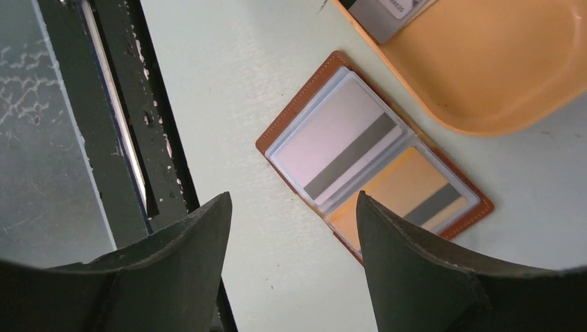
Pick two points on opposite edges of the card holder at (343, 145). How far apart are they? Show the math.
Physical size ~ 10.0 cm
Edge pixels: (323, 218), (418, 126)
Size in the image = sqrt((418 - 323)**2 + (218 - 126)**2) = 132 px
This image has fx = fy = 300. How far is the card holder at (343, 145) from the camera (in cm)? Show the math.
Depth = focal length * physical size / size in the image = 300 * 10.0 / 132 = 22.7 cm
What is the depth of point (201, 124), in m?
0.280
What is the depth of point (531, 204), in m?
0.196
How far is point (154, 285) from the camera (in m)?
0.067
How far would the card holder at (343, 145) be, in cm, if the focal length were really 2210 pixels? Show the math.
Depth = focal length * physical size / size in the image = 2210 * 10.0 / 132 = 167.4 cm
